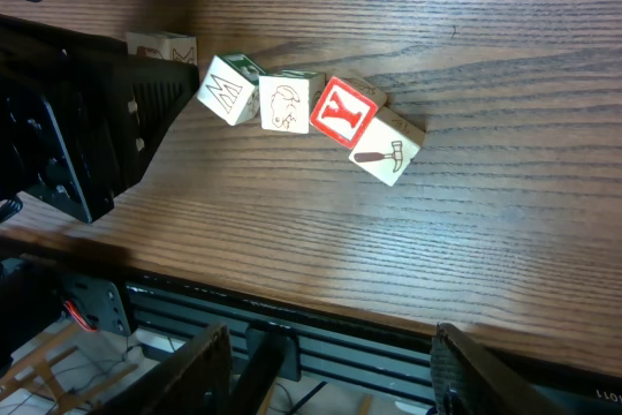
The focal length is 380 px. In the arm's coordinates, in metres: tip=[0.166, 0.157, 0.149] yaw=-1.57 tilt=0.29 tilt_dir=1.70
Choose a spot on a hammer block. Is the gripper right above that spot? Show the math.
Hammer block: at (387, 148)
Spot straight below the gripper: (397, 167)
Gap right in the image ~ -0.006 m
Gap up in the image ~ 0.011 m
Image right, in the arm's axes = (cos(yaw), sin(yaw)) = (cos(-1.57), sin(-1.57)) = (0.001, -1.000)
Image up, in the arm's axes = (-sin(yaw), cos(yaw)) = (1.000, 0.001)
Move = gap right * image right + gap up * image up = -0.006 * (0.001, -1.000) + 0.011 * (1.000, 0.001) = (0.011, 0.006) m
Target = tip + move = (0.166, 0.157) + (0.011, 0.006) = (0.177, 0.163) m
Length of the move = sqrt(0.011**2 + 0.006**2) = 0.013 m
Lined up (within 0.02 m)? 0.013 < 0.02, so yes
